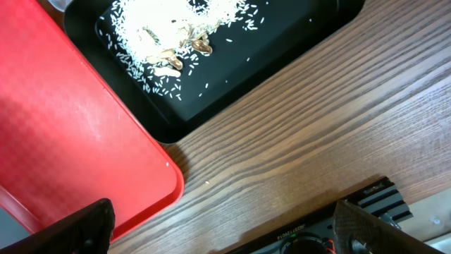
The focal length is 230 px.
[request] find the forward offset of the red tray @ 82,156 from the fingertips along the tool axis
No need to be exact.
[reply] Close to 22 centimetres.
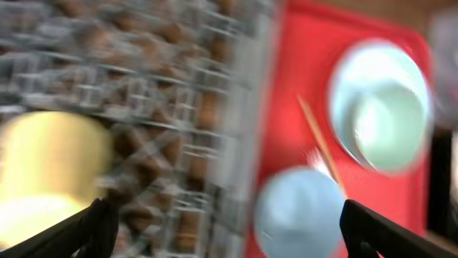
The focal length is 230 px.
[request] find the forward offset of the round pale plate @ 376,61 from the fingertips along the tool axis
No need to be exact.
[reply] Close to 29 centimetres.
